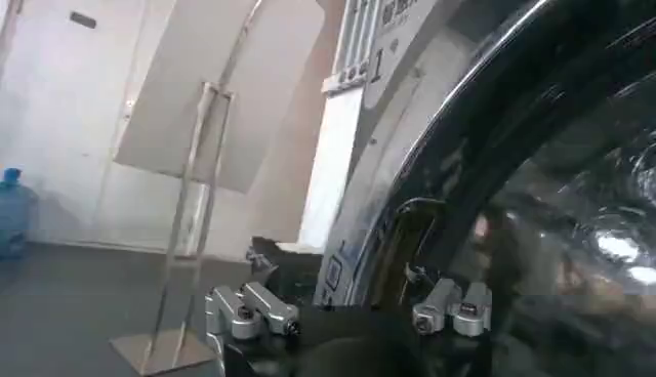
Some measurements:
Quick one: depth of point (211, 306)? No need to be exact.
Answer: About 152mm
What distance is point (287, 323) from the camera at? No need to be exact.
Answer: About 138mm
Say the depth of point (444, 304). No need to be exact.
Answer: About 151mm
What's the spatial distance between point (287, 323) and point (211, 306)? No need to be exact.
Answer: About 39mm
